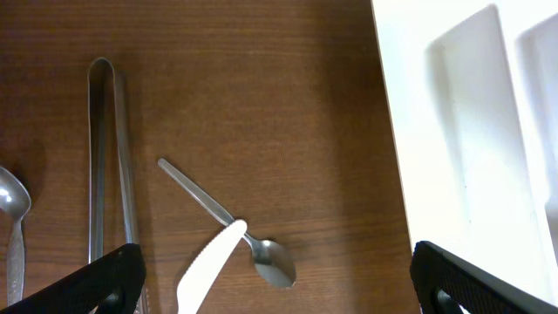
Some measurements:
Looking down from my wrist, is the white knife off to my left?
Answer: yes
Suppose you drive the end effector forward by 0.2 metres. Would you still come up short of the spoon seen at (274, 262)?
Answer: no
Tool tip moves 0.16 metres along its heading. Still short of the white knife afterwards?
Answer: no
Measure the sideways offset of the spoon seen at (274, 262) from the jaws. Tell me briefly.
Answer: Laterally, the spoon seen at (274, 262) lies away from the gripper tips by 0.004 metres left.
